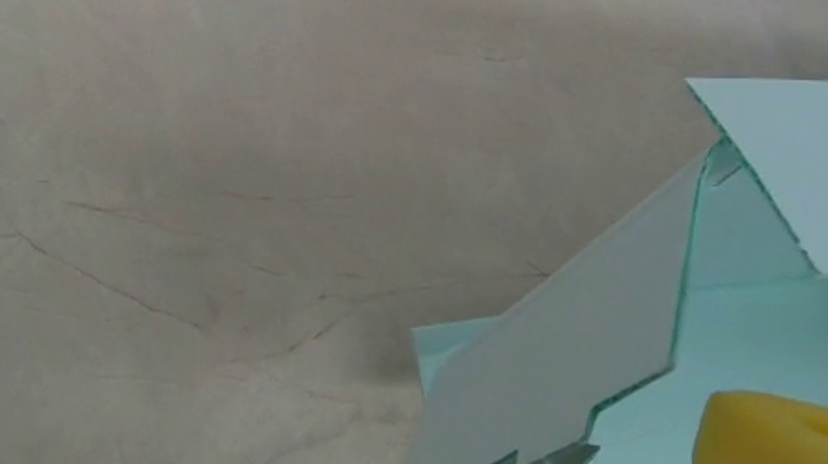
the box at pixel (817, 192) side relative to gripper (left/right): right
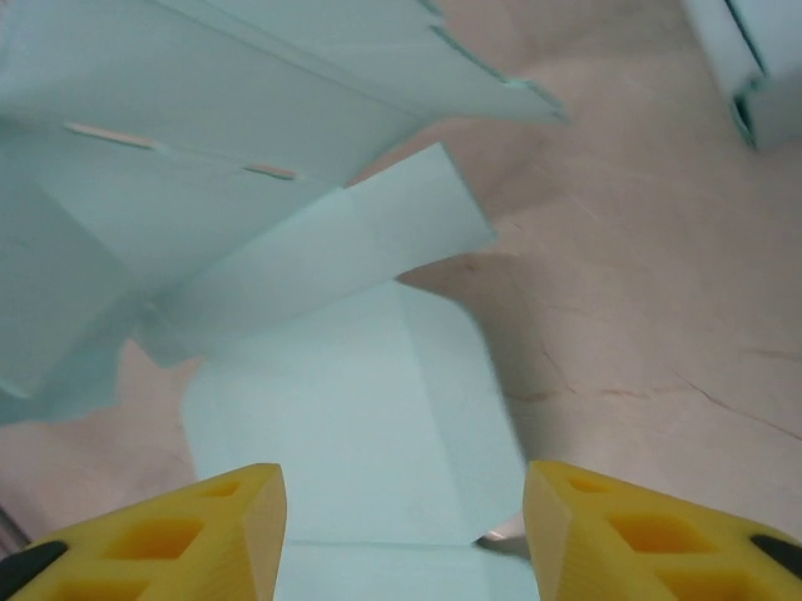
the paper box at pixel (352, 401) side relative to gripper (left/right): left
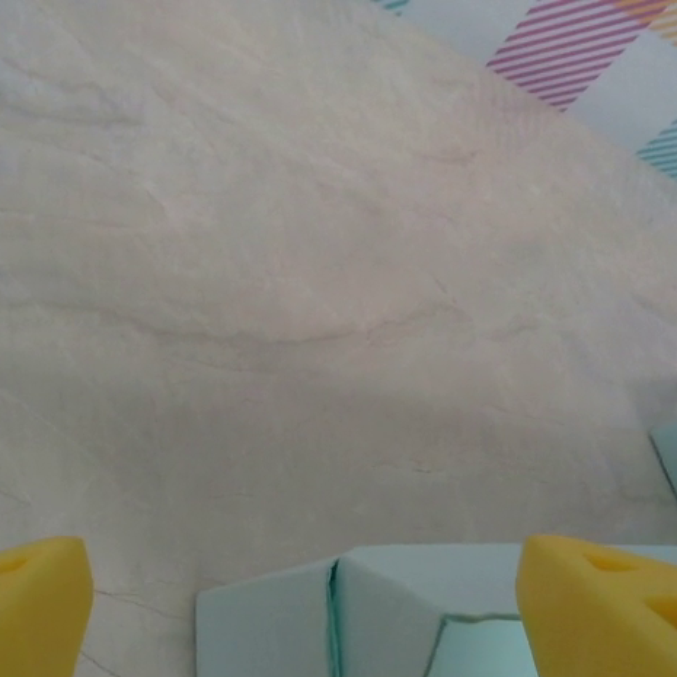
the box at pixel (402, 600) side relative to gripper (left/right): right
